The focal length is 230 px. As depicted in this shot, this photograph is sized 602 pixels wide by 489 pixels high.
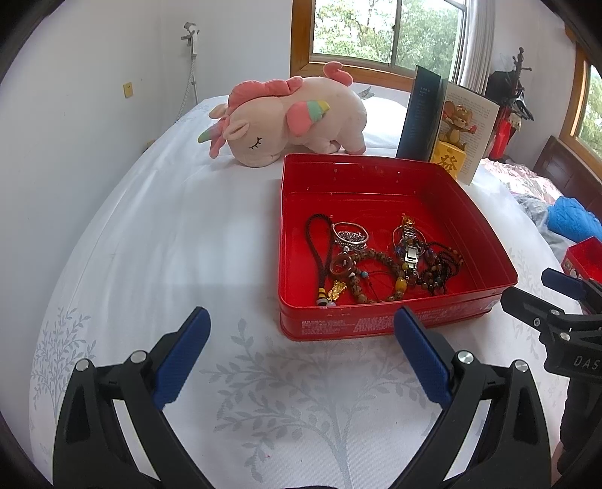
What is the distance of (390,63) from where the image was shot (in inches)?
53.01

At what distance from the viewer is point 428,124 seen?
0.299m

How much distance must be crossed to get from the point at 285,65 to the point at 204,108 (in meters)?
0.964

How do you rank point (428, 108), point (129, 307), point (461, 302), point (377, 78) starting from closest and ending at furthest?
1. point (461, 302)
2. point (129, 307)
3. point (428, 108)
4. point (377, 78)

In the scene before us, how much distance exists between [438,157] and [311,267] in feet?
1.093

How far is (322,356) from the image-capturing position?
7.48 inches

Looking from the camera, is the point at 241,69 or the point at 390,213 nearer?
the point at 390,213

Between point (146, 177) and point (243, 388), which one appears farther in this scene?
point (146, 177)

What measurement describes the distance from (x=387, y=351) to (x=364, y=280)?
3.23 inches

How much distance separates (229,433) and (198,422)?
0.030 m

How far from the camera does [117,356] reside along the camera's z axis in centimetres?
17.0

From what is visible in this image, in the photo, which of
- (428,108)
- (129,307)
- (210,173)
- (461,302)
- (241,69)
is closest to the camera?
(461,302)

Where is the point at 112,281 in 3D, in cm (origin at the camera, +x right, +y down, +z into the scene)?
(-25.6, 4.6, 23.2)

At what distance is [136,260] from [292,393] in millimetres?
257

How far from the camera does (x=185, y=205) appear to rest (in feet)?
1.077

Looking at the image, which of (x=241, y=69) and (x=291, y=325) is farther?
(x=241, y=69)

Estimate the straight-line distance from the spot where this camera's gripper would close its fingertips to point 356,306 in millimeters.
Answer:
43

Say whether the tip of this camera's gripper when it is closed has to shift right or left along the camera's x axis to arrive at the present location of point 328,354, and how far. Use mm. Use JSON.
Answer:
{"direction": "right", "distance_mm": 24}

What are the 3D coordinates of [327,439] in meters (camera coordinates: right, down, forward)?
(0.021, 0.155, 0.139)

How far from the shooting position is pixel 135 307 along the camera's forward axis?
0.695 ft

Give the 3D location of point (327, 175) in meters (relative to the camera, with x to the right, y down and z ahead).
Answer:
(0.037, -0.106, 0.326)

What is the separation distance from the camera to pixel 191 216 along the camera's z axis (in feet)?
1.019

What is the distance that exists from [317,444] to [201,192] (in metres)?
0.375

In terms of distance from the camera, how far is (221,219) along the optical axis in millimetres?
305

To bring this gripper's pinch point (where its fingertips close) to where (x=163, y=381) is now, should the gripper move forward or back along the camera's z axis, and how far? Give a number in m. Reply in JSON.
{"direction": "back", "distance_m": 0.070}

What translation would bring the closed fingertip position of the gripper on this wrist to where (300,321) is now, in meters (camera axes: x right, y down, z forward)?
(-0.001, 0.020, 0.034)

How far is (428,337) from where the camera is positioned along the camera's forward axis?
0.258 ft
